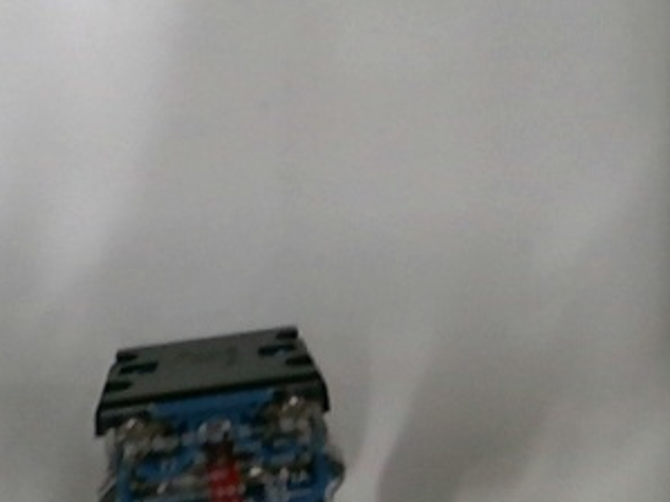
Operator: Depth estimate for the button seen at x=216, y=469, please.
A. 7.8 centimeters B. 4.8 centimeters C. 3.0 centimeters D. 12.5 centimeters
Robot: D. 12.5 centimeters
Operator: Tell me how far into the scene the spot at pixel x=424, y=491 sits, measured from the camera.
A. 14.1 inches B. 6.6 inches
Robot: B. 6.6 inches
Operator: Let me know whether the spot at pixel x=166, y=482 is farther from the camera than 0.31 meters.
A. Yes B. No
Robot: B. No
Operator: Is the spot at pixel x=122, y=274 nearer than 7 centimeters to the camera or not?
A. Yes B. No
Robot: B. No
